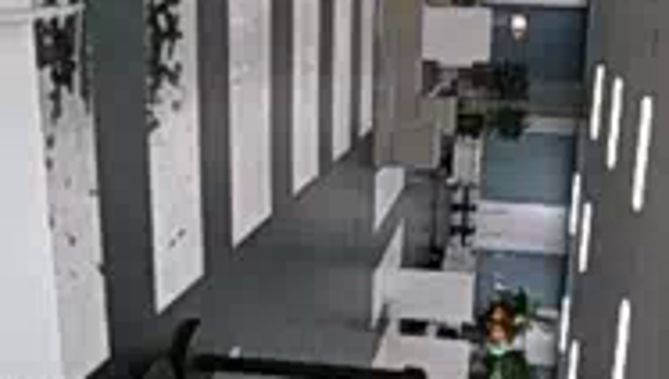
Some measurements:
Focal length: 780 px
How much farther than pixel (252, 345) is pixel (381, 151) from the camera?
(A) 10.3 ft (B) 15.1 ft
A

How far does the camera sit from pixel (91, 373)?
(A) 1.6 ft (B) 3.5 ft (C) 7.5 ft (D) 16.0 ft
C

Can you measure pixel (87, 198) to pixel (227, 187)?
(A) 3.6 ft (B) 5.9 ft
A

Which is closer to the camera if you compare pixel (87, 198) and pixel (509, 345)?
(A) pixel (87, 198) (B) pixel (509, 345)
A

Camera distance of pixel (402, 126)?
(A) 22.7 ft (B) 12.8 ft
A

